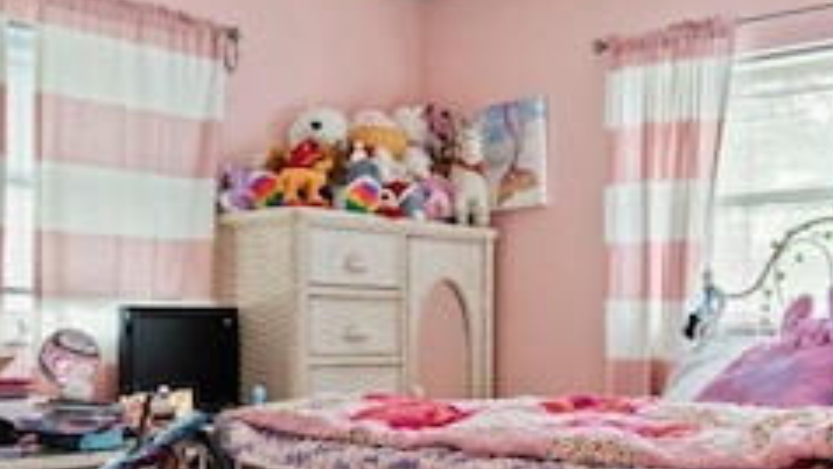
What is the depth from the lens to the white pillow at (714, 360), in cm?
342.3
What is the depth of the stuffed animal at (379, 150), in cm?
423.4
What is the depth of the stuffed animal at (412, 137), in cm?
449.2
